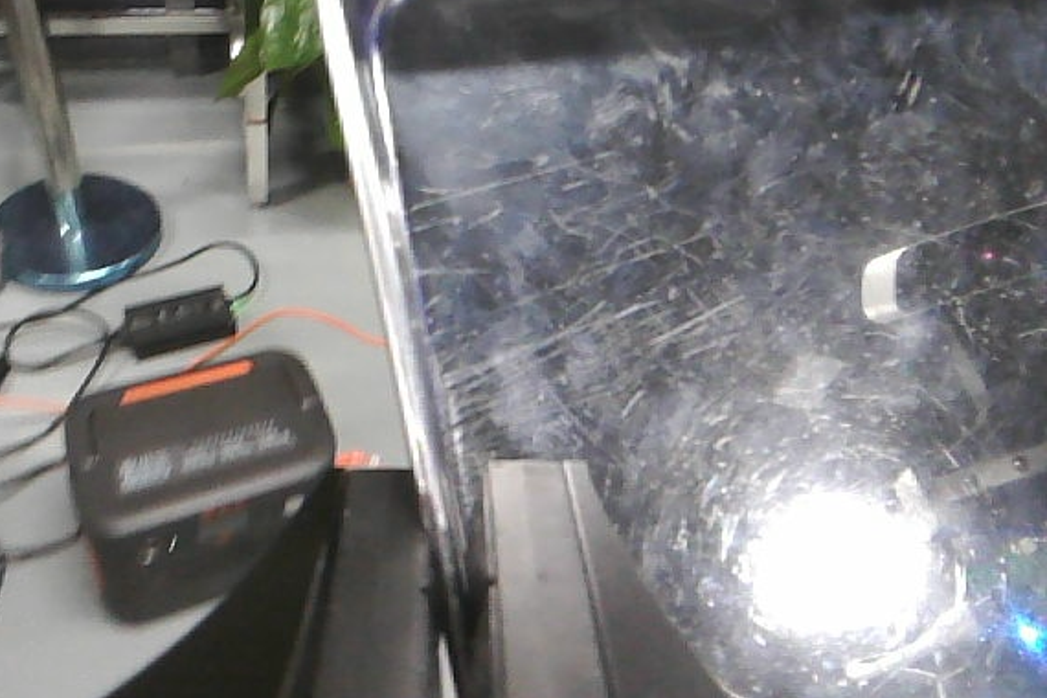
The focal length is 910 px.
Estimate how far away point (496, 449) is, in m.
0.153
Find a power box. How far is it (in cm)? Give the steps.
Position in the image: (201, 478)
Opposite edges: (77, 520), (335, 441)
Size in pixels = sqrt((335 - 77)^2 + (520 - 441)^2) = 270 px
Actual size: about 32.7 cm
Depth = focal length * actual size / size in pixels = 910 * 32.7 / 270 = 110.2 cm
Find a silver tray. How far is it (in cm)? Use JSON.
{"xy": [698, 230], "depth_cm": 18.4}
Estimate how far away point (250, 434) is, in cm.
122.3
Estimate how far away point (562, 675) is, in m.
0.076
